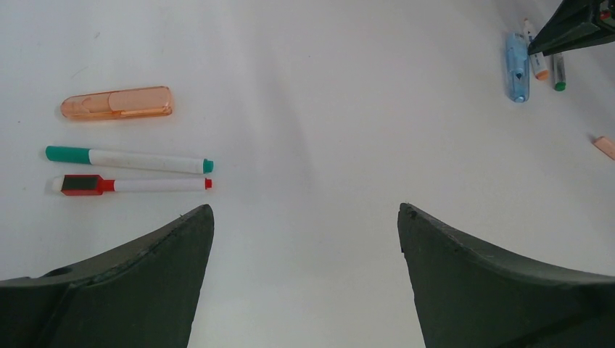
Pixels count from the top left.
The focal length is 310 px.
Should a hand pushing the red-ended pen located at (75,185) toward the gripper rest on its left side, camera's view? yes
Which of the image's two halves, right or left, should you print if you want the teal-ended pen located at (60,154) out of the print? right
